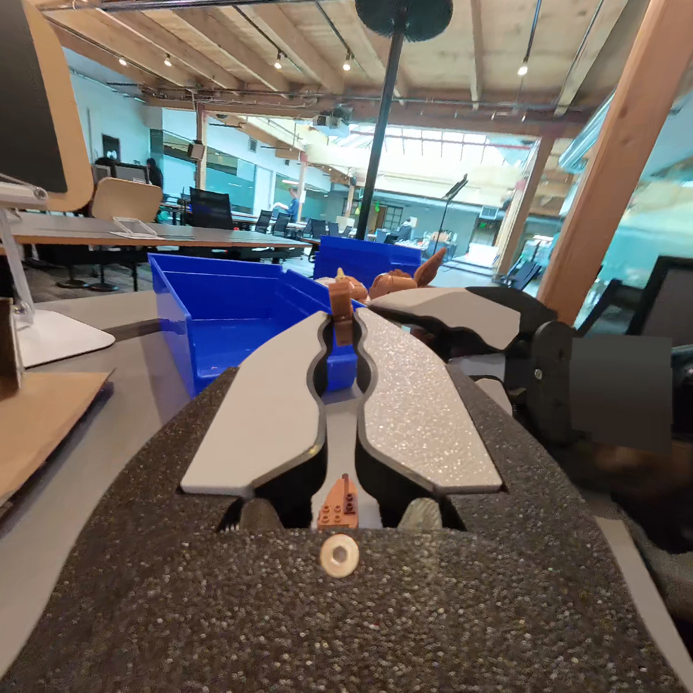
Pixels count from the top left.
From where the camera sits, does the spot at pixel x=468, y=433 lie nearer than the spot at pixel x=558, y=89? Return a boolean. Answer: True
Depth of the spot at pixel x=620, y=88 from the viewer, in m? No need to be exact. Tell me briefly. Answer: Maybe 1.3 m.
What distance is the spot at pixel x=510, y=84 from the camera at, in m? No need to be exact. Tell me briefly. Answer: Around 4.6 m.
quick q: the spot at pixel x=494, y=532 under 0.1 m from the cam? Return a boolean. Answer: True
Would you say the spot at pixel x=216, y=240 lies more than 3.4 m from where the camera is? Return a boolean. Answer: False
